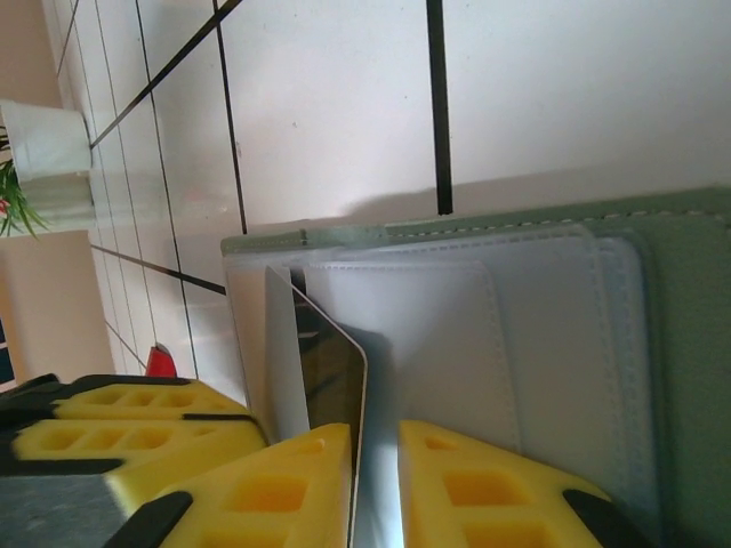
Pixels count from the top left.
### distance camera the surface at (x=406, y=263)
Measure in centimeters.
9.3 cm.

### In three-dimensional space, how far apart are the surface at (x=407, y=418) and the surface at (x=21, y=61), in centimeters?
69.7 cm.

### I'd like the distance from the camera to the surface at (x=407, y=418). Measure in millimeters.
101 mm.

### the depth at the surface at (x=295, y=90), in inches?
4.8 in.

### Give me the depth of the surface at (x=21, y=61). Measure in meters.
0.554 m.

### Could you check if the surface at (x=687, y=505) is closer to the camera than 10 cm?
Yes.

